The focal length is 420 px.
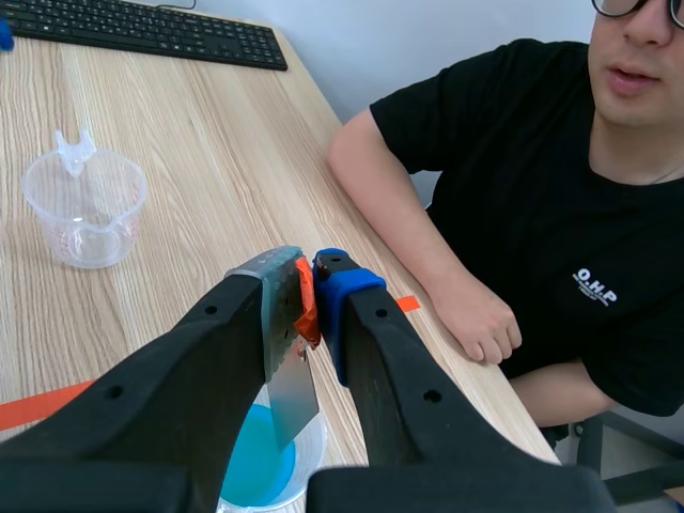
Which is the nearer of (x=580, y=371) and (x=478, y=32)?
(x=580, y=371)

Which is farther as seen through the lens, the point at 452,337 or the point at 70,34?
the point at 70,34

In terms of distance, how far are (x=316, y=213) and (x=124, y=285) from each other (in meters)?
0.25

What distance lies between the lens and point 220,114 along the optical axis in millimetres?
616

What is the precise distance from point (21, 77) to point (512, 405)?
0.73 meters

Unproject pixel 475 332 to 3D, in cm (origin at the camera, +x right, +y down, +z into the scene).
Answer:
(15.1, 9.4, 50.2)

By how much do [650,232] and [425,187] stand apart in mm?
450

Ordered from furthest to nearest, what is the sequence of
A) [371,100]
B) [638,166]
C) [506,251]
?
1. [371,100]
2. [506,251]
3. [638,166]

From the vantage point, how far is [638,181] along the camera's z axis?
46.9cm

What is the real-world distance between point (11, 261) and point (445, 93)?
0.53 metres

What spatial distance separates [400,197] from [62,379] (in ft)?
1.36

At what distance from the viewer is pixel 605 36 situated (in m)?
0.37

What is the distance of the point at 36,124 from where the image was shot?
483 millimetres

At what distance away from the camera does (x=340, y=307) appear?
0.10 m

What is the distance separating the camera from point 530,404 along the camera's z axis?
643 millimetres

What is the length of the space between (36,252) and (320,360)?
29.4 cm

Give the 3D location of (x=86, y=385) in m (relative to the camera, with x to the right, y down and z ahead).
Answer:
(-0.218, 0.108, 0.342)

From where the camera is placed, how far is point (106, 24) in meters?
0.62

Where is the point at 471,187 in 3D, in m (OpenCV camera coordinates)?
(0.173, -0.095, 0.590)

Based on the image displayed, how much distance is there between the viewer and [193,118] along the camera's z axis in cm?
59.0

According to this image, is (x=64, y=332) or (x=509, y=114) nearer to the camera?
(x=64, y=332)

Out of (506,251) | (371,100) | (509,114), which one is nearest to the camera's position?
(509,114)

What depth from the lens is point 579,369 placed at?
601 mm
